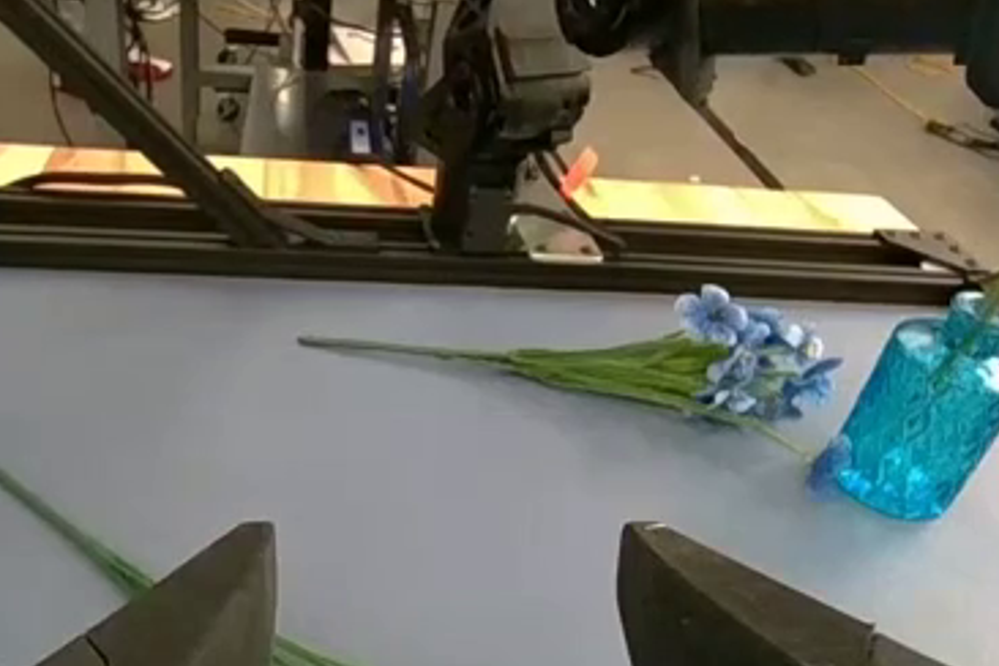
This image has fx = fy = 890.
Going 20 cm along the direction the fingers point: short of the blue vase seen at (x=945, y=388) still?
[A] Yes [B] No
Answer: A
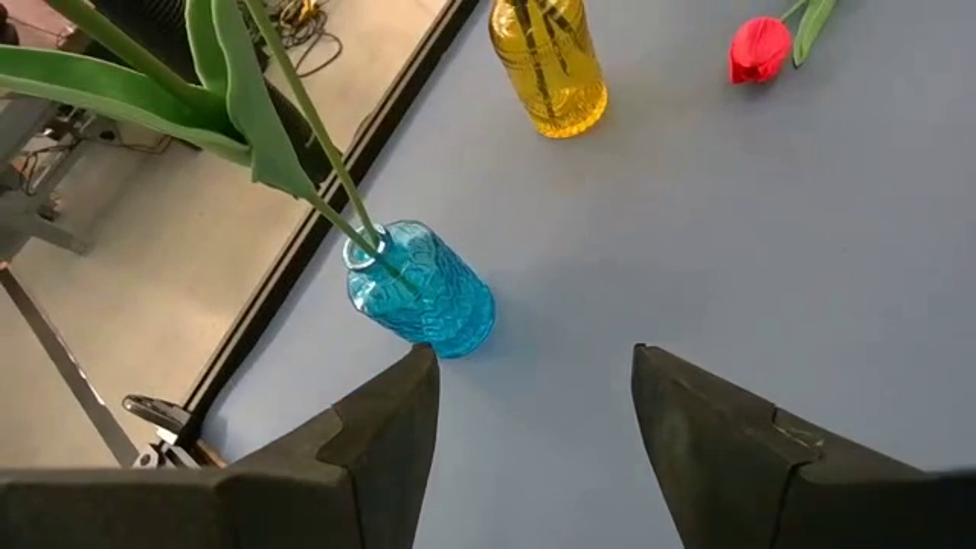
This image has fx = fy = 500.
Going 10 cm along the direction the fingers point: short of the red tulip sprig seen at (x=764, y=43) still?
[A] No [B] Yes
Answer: B
